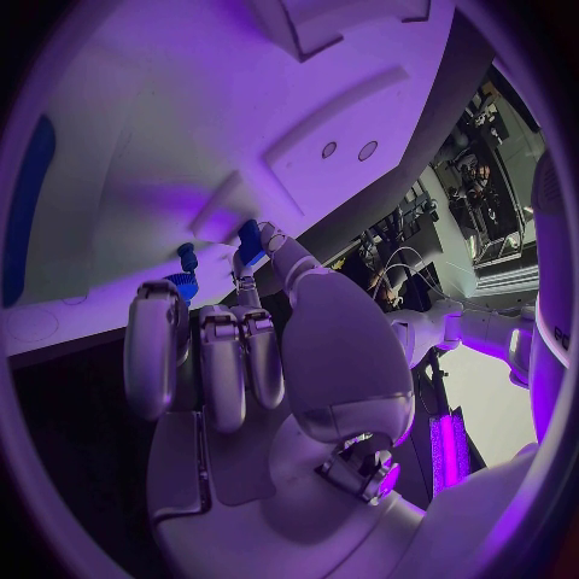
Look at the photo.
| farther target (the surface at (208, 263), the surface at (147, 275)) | The surface at (208, 263). |
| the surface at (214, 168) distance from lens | 8 centimeters. |
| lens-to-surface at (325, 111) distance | 7 centimeters. |
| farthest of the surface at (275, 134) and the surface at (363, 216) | The surface at (363, 216). |
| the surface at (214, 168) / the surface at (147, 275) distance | 10 centimeters. |
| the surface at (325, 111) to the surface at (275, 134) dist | 3 centimeters. |
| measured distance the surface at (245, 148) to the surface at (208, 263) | 12 centimeters. |
